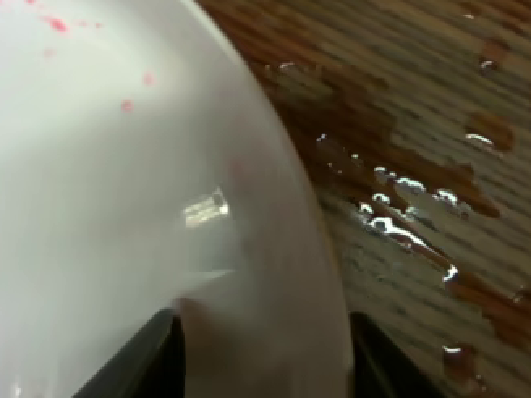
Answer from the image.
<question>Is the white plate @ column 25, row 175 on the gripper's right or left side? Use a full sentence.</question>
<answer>To grasp the white plate @ column 25, row 175, the jaws have to slide left.</answer>
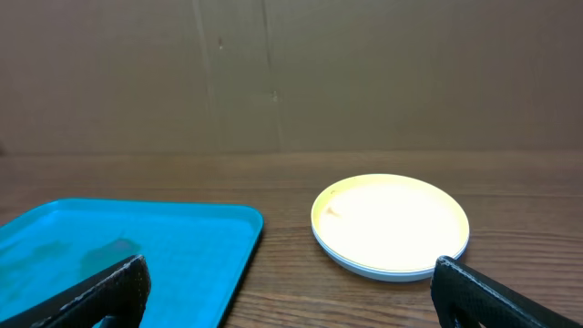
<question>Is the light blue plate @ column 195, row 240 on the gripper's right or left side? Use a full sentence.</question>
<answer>To grasp the light blue plate @ column 195, row 240, the jaws have to slide left.</answer>
